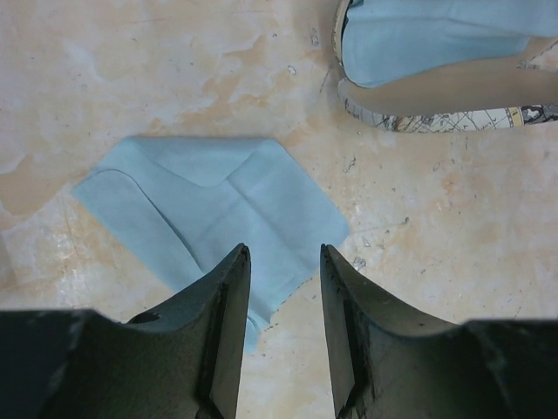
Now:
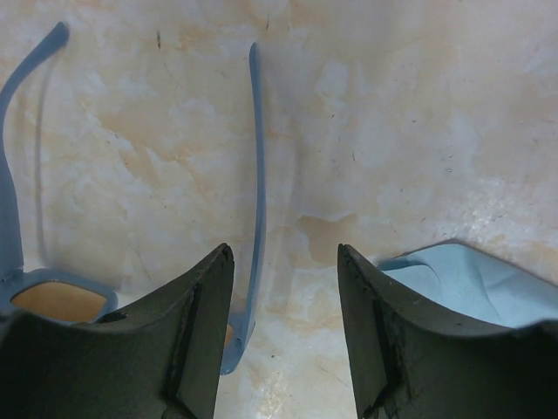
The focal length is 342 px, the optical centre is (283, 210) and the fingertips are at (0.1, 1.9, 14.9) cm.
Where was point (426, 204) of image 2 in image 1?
[84, 120]
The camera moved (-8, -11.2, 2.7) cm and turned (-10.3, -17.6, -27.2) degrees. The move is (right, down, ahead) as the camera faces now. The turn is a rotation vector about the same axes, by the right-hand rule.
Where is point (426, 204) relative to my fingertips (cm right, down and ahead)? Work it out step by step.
Match in image 1: (84, 120)
Lens distortion: small
Without the rotation = (84, 120) rotated by (10.3, 17.6, 27.2) degrees = (266, 7)
Shift in y = 7 − 204 = -197 px
Pixels from centre = 7 − 210 = -203 px
Depth = (focal length × move down − pixels from centre × move ahead) ÷ shift = (342 × (-11.2) − (-203) × 2.7) ÷ (-197) = (-3830.4 − (-548.1)) ÷ (-197) = -3282.3 ÷ (-197) = 16.7 cm
Right of the camera = (x − centre x) × depth ÷ focal length = (426 − 283) × 16.7 ÷ 342 = 7.0 cm
Down from the camera = (y − centre y) × depth ÷ focal length = (204 − 210) × 16.7 ÷ 342 = -0.3 cm
From the fingertips = (right, down, depth) − fingertips = (7.0, -0.3, 16.7) − (0.1, 1.9, 14.9) = (6.9, -2.2, 1.8) cm
Between the fingers? no
